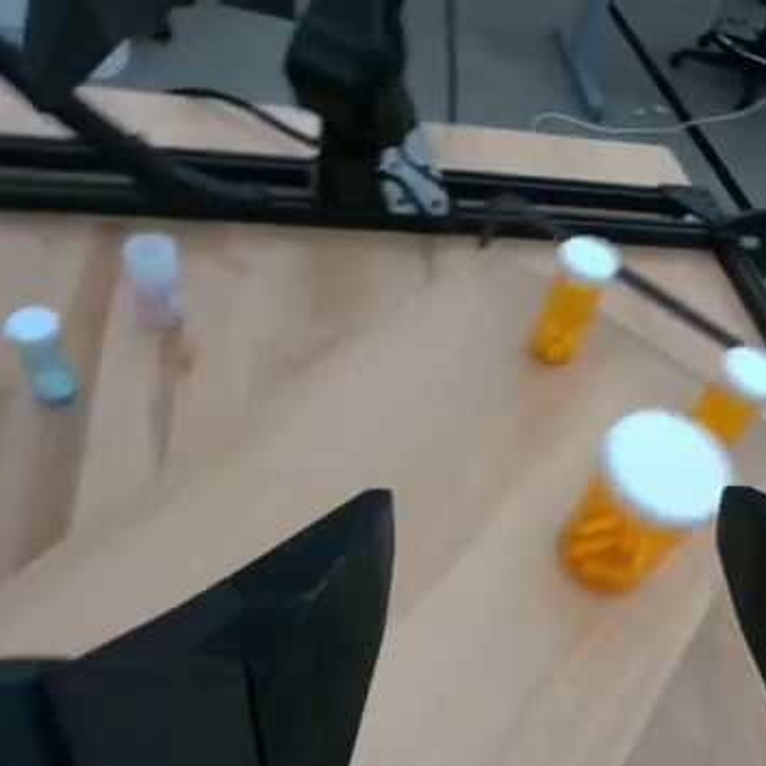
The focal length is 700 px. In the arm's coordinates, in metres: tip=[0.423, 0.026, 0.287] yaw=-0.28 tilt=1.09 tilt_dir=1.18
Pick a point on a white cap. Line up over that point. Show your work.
White cap: at (669, 476)
Where the gripper would land: (426, 764)
Error right in the picture ≈ 0.069 m
Error up in the picture ≈ 0.076 m
Picture right, in the arm's axes = (cos(yaw), sin(yaw)) = (cos(-0.28), sin(-0.28)) = (0.961, -0.276)
Picture up, in the arm's axes = (-sin(yaw), cos(yaw)) = (0.276, 0.961)
Move = error right * picture right + error up * picture up = 0.069 * (0.961, -0.276) + 0.076 * (0.276, 0.961) = (0.087, 0.054) m
Target = tip + move = (0.423, 0.026) + (0.087, 0.054) = (0.510, 0.080) m
Length of the move = sqrt(0.087^2 + 0.054^2) = 0.102 m
Lined up before the move (within 0.02 m)? 0.102 >= 0.02, so no
